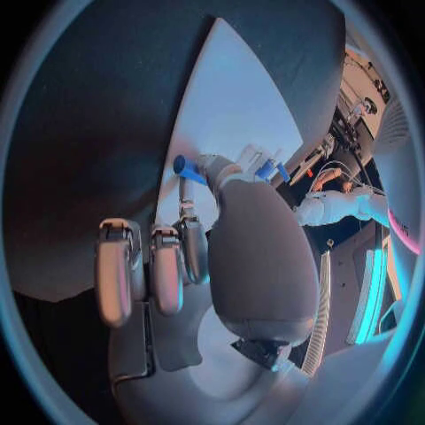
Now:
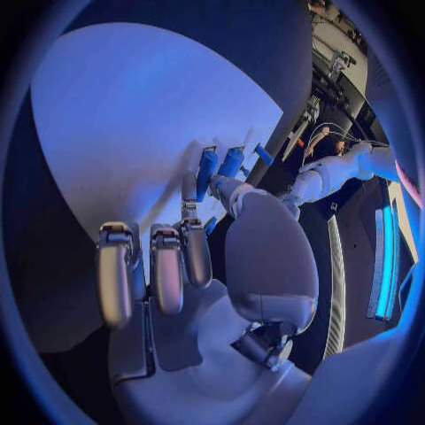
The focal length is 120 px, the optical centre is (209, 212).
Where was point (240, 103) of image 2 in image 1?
[281, 129]
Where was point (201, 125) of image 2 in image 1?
[258, 135]
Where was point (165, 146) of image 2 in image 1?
[237, 139]
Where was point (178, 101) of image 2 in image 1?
[256, 115]
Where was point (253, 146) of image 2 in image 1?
[277, 162]
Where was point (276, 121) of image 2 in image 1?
[296, 148]
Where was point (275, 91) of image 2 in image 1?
[303, 126]
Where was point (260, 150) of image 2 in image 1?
[281, 168]
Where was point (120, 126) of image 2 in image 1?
[228, 112]
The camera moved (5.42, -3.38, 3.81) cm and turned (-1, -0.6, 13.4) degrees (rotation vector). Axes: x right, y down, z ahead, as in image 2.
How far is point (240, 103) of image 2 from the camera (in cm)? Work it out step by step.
Same point in image 1: (281, 129)
Lens distortion: too large to triangulate
Depth ≈ 11.6 cm
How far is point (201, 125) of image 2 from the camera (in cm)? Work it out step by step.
Same point in image 1: (258, 135)
Lens distortion: too large to triangulate
Depth ≈ 10.2 cm
